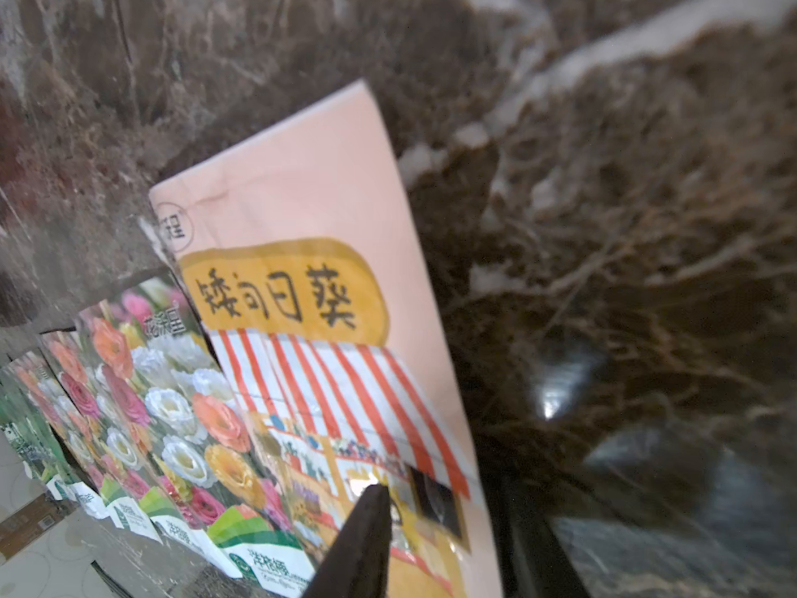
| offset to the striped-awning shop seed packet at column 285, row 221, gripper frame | left 1.5 in; up 2.4 in; forward 1.0 in |
